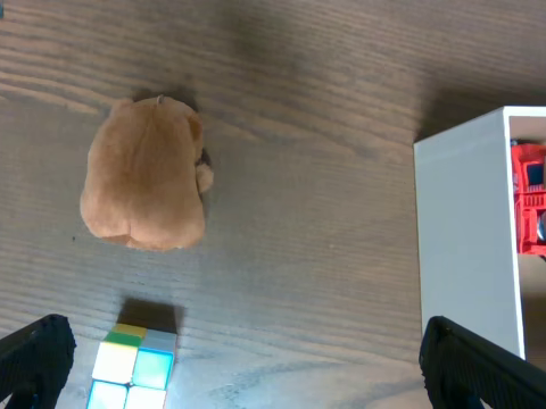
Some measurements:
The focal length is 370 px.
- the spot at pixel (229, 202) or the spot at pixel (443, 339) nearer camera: the spot at pixel (443, 339)
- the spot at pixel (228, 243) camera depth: 31.1 centimetres
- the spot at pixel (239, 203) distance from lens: 31.5 centimetres
